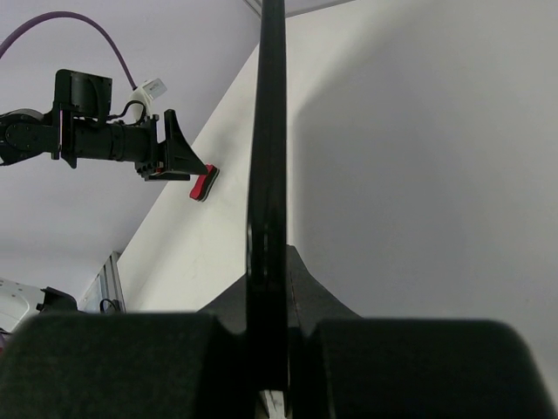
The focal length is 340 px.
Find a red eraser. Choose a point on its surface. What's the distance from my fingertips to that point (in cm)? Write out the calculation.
Where the fingertips would meet: at (276, 254), depth ≈ 14.9 cm
Red eraser: at (206, 181), depth ≈ 63.0 cm
Forward = object depth - fingertip depth = 63.0 - 14.9 = 48.1 cm
Right of the fingertips ≈ -13.5 cm
Down from the fingertips ≈ -7.9 cm
Total distance = √(forward² + right² + down²) = √(48.1² + (-13.5)² + (-7.9)²) = 50.6 cm
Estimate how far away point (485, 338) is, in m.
0.032
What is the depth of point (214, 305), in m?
0.085
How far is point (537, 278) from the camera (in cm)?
22.0
